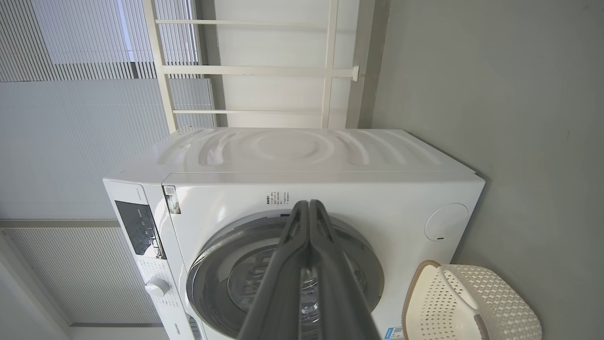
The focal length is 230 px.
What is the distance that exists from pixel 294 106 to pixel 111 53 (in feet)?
2.867

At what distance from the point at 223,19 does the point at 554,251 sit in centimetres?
123.6

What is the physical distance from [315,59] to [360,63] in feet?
0.675

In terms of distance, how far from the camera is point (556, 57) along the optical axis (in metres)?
0.318

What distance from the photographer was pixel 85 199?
1.321 m

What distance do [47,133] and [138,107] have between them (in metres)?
0.536

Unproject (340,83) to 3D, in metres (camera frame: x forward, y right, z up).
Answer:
(1.138, 0.193, 0.419)

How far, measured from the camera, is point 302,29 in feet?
3.324

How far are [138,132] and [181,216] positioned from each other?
1.010 meters

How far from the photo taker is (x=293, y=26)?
1.004 m

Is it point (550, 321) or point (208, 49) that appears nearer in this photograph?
point (550, 321)

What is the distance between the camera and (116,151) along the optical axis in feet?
3.939

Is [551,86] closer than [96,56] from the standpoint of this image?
Yes

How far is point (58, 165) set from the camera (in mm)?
1216

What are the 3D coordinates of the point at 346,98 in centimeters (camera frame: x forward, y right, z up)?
(116.9, 22.9, 35.4)

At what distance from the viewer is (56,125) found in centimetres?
112.8

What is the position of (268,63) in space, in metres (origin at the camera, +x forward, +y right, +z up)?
(1.069, -0.152, 0.486)

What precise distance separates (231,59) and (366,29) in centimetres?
61.2

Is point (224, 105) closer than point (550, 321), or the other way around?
point (550, 321)

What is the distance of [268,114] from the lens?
115.2 centimetres

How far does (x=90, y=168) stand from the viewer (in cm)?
123.4
